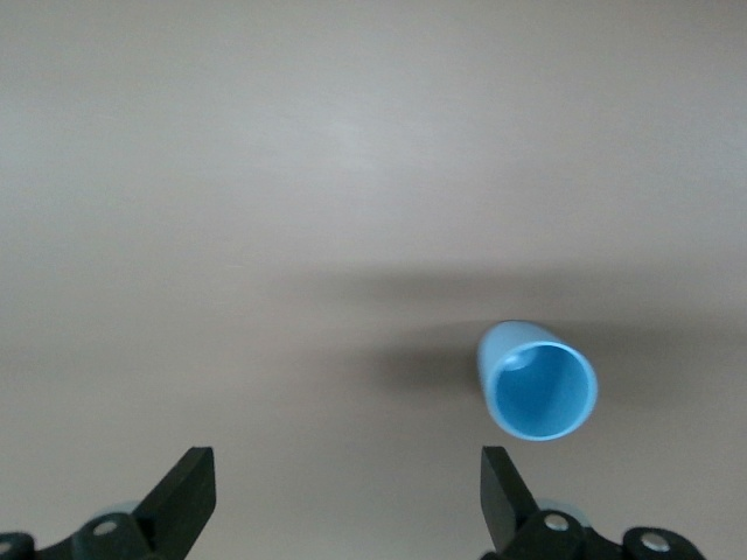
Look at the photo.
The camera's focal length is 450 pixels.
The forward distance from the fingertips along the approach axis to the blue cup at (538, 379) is 23.3 centimetres.
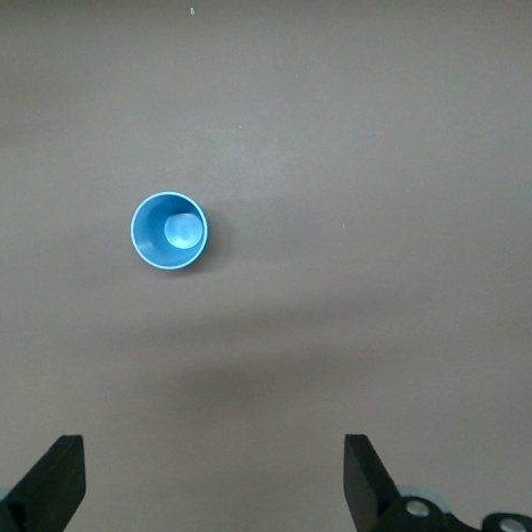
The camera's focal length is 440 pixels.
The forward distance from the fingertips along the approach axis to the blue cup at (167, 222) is 40.3 centimetres.
